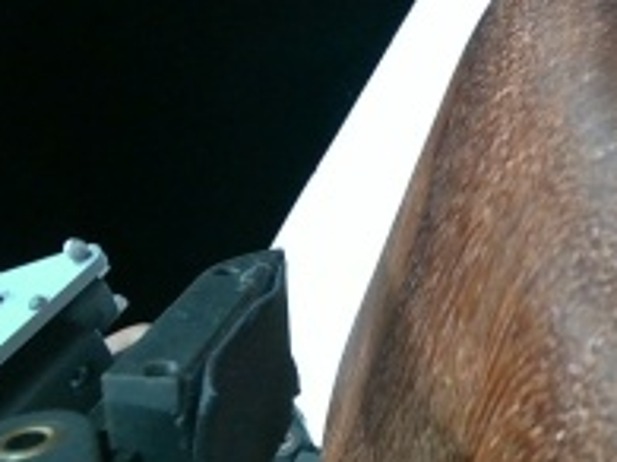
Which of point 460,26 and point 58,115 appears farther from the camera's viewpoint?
point 58,115

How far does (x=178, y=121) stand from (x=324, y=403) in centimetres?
98.2

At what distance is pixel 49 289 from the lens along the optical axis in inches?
7.93

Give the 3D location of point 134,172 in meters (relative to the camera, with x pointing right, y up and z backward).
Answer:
(-0.303, 0.104, -1.332)

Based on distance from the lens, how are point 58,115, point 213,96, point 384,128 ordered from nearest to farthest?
1. point 384,128
2. point 58,115
3. point 213,96

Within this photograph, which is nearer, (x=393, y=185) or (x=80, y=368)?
(x=80, y=368)

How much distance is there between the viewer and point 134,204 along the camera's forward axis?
1.347 metres

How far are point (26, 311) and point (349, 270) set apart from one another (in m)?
0.309

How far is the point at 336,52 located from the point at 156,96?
0.384 meters

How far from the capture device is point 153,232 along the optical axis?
1.375 meters

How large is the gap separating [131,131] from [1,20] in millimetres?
252

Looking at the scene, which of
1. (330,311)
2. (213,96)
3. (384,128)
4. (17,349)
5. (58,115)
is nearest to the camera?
(17,349)

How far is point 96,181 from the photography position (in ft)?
4.280

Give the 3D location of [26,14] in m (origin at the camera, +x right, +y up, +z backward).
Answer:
(-0.427, 0.337, -1.188)

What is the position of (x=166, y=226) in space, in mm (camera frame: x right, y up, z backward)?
(-260, 8, -1383)

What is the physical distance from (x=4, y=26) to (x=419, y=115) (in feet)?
2.920

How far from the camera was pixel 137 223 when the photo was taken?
1.355 m

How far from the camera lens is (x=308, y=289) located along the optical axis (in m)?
0.521

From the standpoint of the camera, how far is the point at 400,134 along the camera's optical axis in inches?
20.22

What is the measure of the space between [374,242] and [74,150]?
914mm

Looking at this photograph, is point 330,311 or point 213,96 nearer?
point 330,311

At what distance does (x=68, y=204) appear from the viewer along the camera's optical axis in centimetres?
129.0

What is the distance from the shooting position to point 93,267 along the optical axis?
205mm
